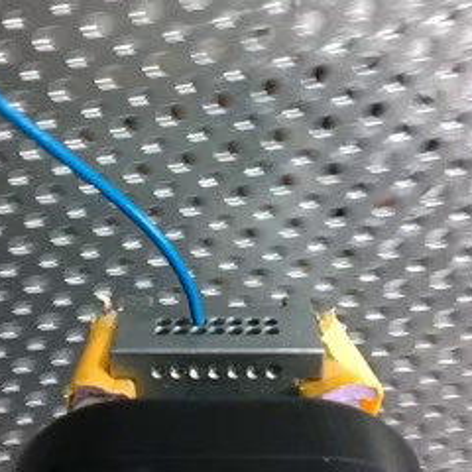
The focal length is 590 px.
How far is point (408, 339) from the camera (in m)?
0.28
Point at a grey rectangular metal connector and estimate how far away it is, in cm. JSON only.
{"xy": [242, 356], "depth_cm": 11.1}
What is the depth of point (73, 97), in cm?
24.4
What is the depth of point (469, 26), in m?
0.23
